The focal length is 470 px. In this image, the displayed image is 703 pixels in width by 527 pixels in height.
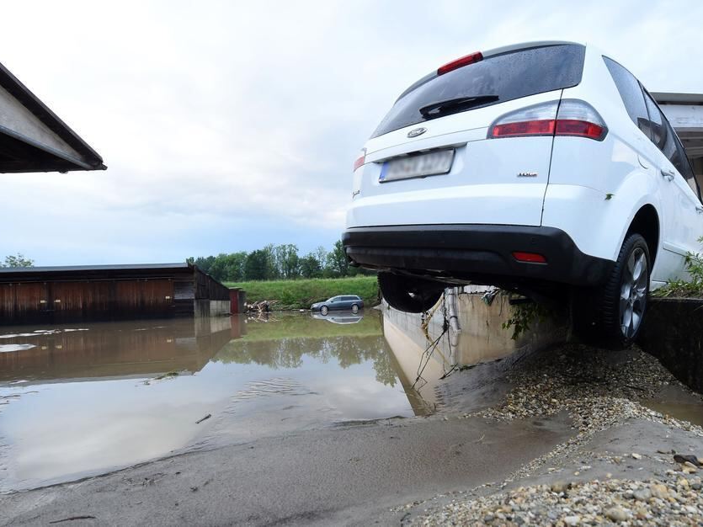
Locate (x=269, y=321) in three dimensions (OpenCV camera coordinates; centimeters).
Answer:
(-437, 309, 2543)

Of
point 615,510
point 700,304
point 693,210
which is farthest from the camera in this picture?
point 693,210

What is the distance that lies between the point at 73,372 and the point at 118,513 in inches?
218

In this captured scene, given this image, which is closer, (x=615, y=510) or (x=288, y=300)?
(x=615, y=510)

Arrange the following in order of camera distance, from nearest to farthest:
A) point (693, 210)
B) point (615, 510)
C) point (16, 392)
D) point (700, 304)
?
point (615, 510) → point (700, 304) → point (693, 210) → point (16, 392)

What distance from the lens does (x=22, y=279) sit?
20.0 m

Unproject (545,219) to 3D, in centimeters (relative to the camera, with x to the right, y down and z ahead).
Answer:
(97, -22, 237)

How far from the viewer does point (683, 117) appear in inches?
324

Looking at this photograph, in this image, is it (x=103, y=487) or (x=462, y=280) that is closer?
(x=103, y=487)

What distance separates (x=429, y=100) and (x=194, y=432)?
2876 millimetres

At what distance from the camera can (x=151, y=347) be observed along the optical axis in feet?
33.4

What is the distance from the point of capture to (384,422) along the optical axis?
3343 millimetres

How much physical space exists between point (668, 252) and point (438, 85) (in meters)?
2.17

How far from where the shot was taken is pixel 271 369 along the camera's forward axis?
706 cm

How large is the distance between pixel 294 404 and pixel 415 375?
115 inches

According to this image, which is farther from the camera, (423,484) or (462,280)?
(462,280)

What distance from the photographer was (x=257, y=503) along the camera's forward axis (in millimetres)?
2043

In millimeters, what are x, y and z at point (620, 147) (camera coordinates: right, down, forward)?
(1546, -666, 2725)

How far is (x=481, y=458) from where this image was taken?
2448 millimetres

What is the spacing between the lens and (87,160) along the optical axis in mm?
12501

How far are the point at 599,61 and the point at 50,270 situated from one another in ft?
74.1

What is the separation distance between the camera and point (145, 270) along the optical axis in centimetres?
2087

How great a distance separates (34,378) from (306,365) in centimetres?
363
